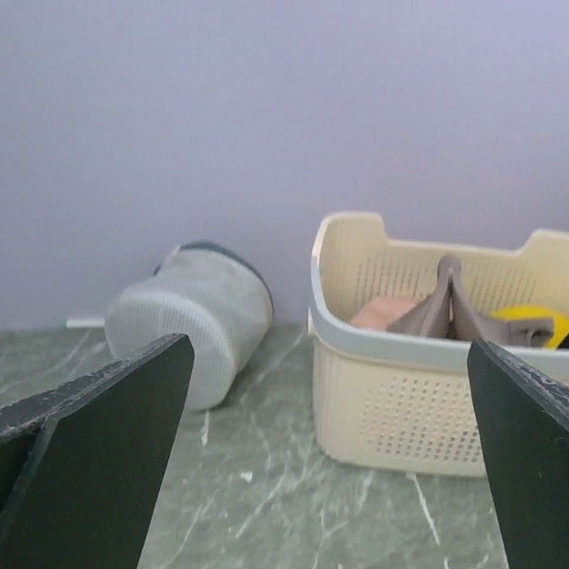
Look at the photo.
1. How far do I need to slide sideways to line up with the basket at (x=394, y=420)?
49 mm to the right.
2. remaining fingertip advance to the basket at (x=394, y=420)?
139 mm.
